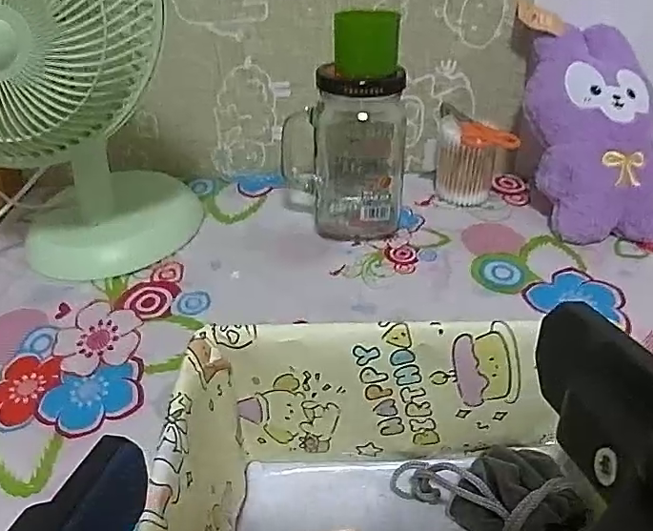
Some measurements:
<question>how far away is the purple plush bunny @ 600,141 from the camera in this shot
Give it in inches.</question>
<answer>Close to 18.5 in.</answer>
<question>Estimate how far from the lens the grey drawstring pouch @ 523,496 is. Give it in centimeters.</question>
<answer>Estimated at 23.7 cm.</answer>
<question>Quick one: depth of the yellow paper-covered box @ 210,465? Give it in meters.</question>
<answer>About 0.234 m.</answer>
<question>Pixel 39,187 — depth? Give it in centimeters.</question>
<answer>About 60.2 cm.</answer>
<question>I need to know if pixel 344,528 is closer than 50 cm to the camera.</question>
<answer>Yes</answer>
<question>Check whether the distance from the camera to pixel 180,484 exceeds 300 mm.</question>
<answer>No</answer>
